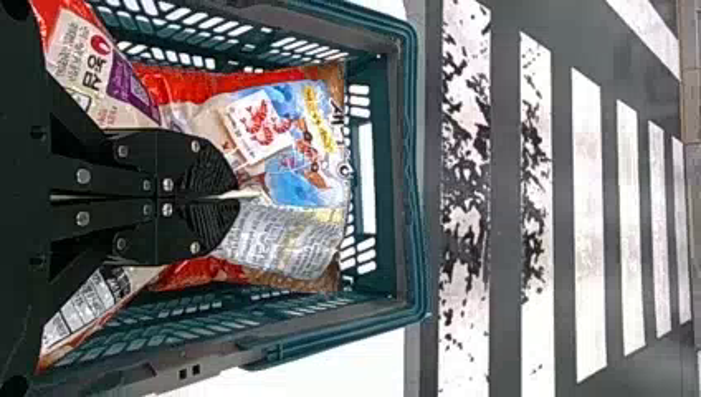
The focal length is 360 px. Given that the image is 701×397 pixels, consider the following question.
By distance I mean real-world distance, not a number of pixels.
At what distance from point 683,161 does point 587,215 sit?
10.472 feet

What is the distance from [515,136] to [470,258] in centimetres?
81.3

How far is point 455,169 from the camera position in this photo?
1.744 metres

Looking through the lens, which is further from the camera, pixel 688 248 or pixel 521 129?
pixel 688 248

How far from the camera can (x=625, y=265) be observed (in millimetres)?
3125

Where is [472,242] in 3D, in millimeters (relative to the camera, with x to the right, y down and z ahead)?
(608, 228, 1796)

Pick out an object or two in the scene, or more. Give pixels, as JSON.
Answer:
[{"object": "crate", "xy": [409, 174]}]

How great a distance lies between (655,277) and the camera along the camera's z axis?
11.945 ft

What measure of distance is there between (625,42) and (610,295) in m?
2.391

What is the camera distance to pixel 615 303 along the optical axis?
294.3cm

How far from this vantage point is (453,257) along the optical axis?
1.704 meters

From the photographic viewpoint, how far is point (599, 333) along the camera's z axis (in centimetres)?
271.3

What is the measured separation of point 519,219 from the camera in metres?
2.079

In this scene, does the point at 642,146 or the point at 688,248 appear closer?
the point at 642,146

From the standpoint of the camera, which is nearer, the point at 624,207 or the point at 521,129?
the point at 521,129

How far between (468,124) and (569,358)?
1791mm

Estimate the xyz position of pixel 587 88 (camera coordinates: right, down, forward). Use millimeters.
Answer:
(1851, -847, 2776)

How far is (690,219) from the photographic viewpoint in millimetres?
4668
